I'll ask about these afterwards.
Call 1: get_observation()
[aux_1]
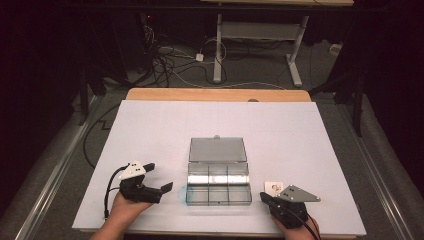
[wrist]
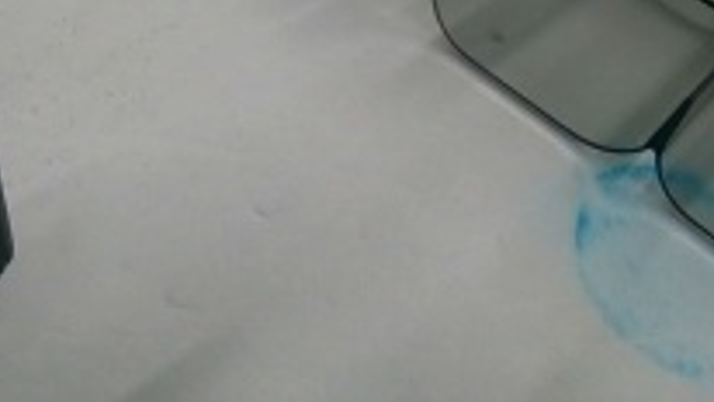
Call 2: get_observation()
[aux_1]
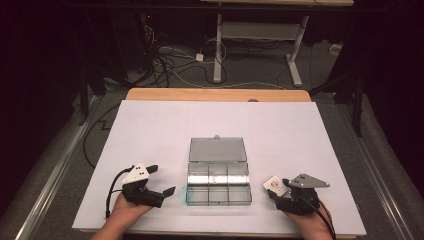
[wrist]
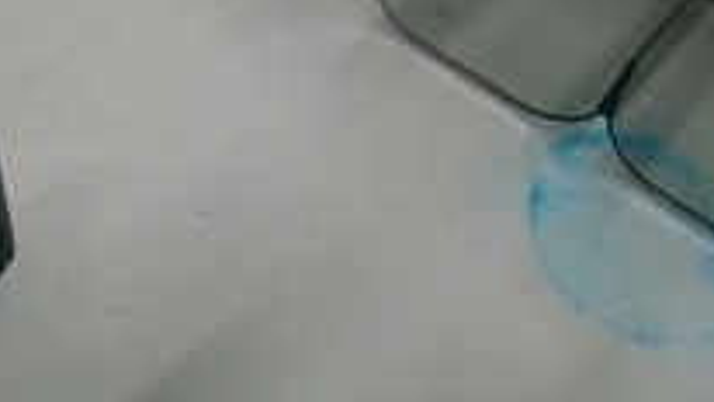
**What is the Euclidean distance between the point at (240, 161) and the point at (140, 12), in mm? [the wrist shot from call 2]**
approx 47 mm

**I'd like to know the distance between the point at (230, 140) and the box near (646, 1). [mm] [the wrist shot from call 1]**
Best guess: 83 mm.

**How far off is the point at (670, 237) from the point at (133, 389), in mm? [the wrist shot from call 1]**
I'd say 108 mm.

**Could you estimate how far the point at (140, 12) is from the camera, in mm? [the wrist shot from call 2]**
I'd say 164 mm.

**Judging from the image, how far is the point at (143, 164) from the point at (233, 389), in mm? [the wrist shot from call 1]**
roughly 48 mm

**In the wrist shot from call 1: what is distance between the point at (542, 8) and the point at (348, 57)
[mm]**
Around 44 mm.

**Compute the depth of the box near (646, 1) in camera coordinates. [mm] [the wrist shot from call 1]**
Estimated at 137 mm.

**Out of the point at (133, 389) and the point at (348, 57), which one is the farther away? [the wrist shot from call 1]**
Probably the point at (348, 57).

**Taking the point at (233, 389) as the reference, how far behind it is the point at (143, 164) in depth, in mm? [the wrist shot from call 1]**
Around 22 mm, I think.

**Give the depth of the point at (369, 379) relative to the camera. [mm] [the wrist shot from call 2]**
I'd estimate 123 mm.

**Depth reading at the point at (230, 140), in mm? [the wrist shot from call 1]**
It's about 149 mm away.

